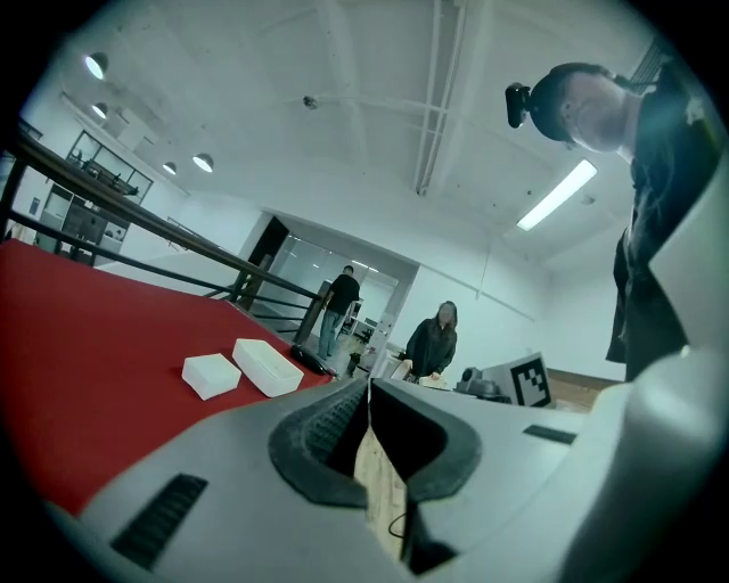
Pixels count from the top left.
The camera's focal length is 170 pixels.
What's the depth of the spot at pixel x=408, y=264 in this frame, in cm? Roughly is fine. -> 377 cm from the camera.
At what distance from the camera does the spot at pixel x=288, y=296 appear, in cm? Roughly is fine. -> It's roughly 457 cm from the lens.
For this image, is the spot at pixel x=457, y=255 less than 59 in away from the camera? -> No
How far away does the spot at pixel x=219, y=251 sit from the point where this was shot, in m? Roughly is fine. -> About 0.85 m from the camera.
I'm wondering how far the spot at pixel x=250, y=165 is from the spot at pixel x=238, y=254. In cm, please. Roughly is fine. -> Best guess: 247 cm.
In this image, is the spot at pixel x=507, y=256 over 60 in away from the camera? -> Yes
